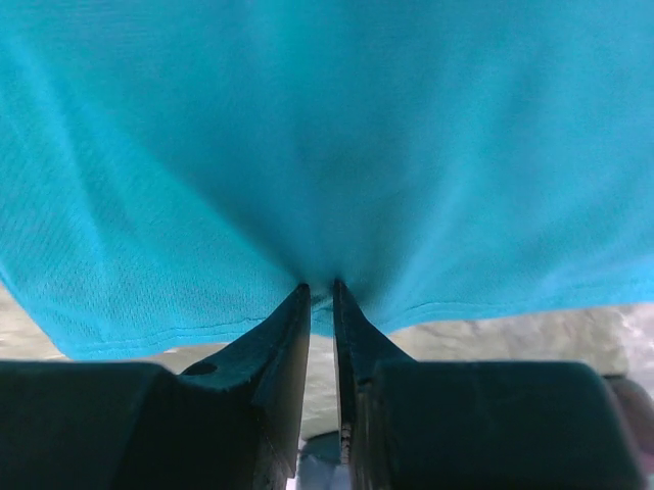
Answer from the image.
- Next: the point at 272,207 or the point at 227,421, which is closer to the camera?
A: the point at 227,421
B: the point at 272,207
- A
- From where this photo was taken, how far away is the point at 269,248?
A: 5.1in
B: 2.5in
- A
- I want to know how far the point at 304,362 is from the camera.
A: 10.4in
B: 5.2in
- B
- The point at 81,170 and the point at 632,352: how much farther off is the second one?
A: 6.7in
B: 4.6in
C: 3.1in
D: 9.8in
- A
